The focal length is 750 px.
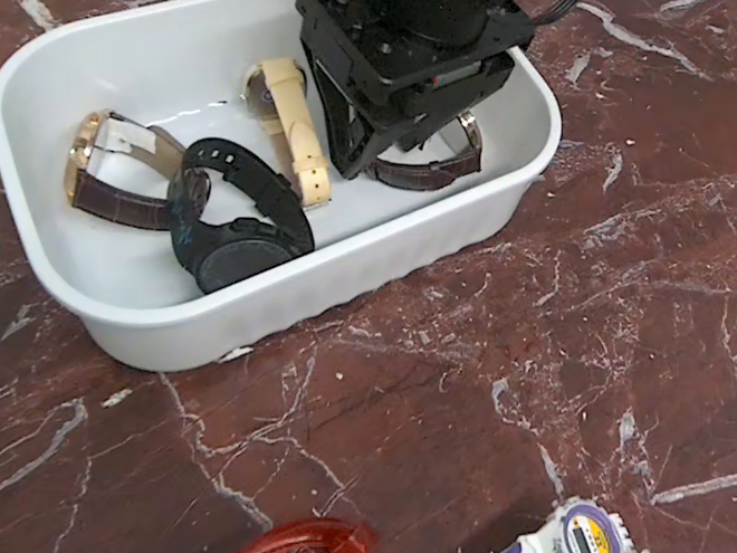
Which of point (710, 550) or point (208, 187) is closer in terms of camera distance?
point (710, 550)

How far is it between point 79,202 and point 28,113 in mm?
43

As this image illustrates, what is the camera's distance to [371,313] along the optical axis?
37.9 centimetres

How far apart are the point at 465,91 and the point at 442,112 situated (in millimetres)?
14

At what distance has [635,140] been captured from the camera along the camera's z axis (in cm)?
45.6

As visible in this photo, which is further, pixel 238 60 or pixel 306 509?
pixel 238 60

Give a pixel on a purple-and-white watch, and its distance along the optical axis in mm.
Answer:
(566, 552), 289 mm

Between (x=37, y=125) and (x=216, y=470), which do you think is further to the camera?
(x=37, y=125)

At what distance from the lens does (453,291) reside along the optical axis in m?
0.388

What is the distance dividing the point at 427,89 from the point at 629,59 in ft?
0.796

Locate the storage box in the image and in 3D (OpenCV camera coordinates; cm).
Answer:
(283, 297), at (-3.3, 0.6, 33.0)

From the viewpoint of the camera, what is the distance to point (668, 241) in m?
0.416

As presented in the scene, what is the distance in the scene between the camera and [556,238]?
41.1 centimetres

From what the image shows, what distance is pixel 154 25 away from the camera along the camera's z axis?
38.4 centimetres

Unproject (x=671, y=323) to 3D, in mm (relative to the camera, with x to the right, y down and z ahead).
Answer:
(163, 23, 388)

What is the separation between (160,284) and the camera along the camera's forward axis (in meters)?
0.375

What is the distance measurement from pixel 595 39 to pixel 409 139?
0.725ft

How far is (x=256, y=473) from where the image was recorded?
1.109ft

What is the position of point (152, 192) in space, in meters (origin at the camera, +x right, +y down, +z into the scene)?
(-0.106, -0.043, 0.401)

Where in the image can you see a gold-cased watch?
(117,171)
